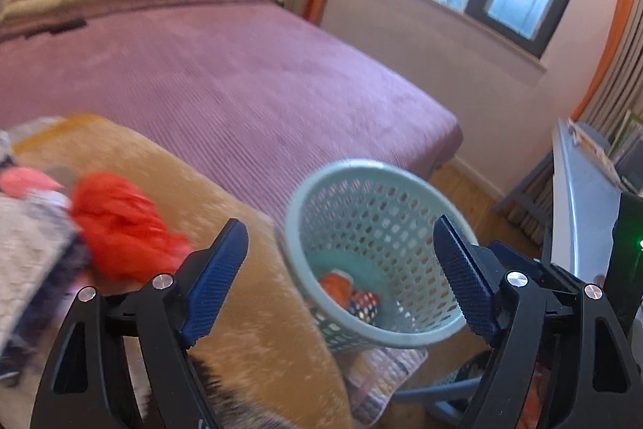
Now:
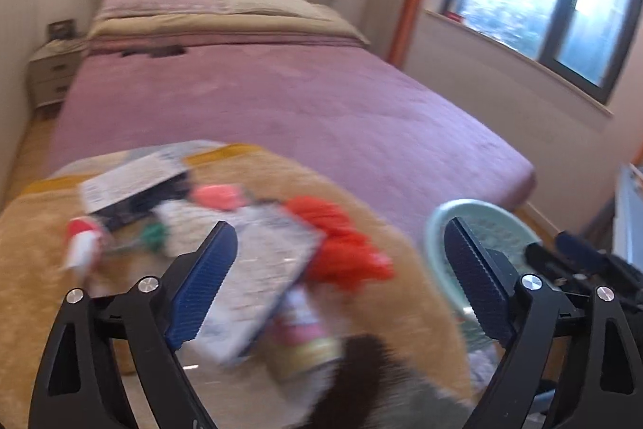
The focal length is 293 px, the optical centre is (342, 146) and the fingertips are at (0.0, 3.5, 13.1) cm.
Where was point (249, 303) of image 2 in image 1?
[3, 312]
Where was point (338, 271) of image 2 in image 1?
[131, 270]
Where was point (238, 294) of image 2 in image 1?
out of view
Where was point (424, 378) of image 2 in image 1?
[267, 414]
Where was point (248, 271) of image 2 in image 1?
[5, 273]
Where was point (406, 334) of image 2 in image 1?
[239, 353]
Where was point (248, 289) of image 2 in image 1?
[3, 295]
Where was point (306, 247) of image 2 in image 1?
[56, 244]
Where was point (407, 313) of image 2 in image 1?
[239, 323]
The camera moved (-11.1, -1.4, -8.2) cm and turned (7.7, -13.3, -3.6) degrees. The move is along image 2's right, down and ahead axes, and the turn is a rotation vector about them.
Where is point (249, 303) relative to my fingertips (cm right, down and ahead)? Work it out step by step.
In image 1: (3, 312)
Lens distortion: too large to triangulate
Depth by eye: about 15.4 cm
Right of the camera: about -5.7 cm
Down from the camera: about 9.6 cm
From the fingertips = (right, down, depth) - fingertips = (-5.7, 9.6, 15.4) - (0.0, 3.5, 13.1) = (-5.7, 6.1, 2.3) cm
Between the fingers? no
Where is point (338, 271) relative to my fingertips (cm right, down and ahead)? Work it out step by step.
In image 1: (131, 270)
Lens distortion: too large to triangulate
Depth by eye: about 25.1 cm
Right of the camera: about -0.4 cm
Down from the camera: about 11.4 cm
From the fingertips = (right, down, depth) - fingertips = (-0.4, 11.4, 25.1) - (0.0, 3.5, 13.1) = (-0.4, 7.9, 12.0) cm
Between the fingers? no
